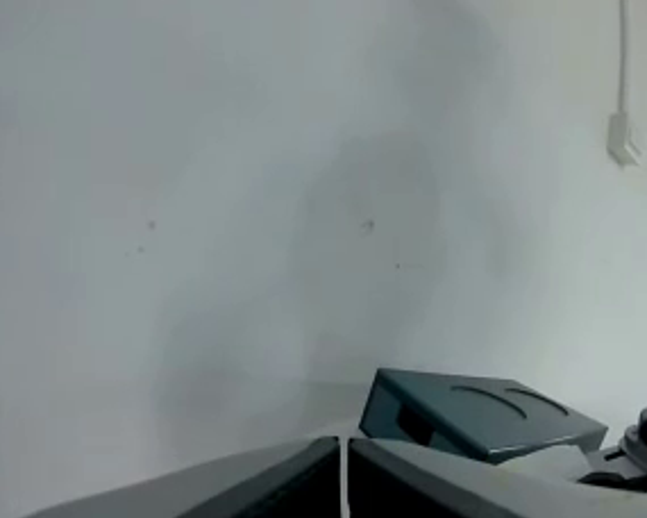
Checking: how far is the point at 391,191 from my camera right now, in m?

~0.42 metres

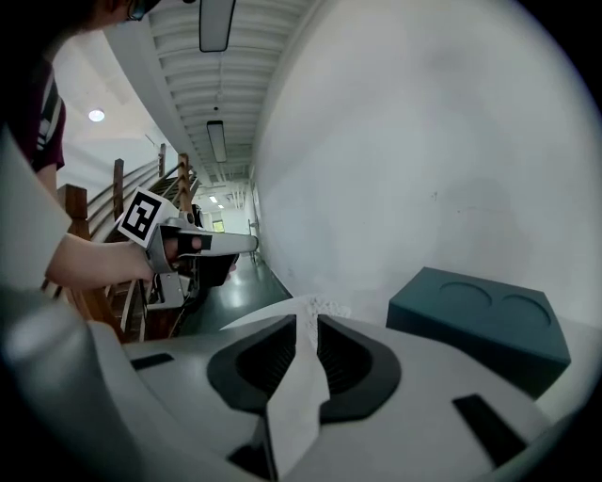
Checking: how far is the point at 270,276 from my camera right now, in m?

~2.40 metres

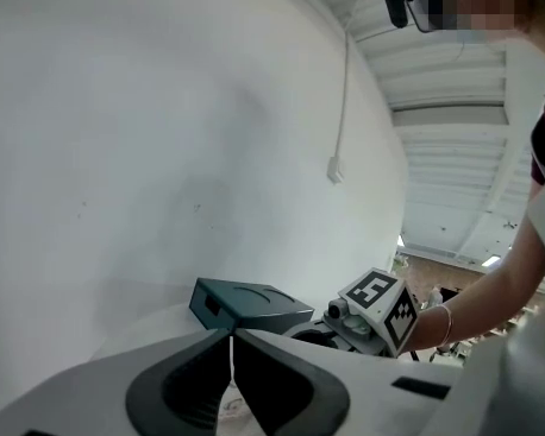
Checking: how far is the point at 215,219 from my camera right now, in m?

~0.44 metres

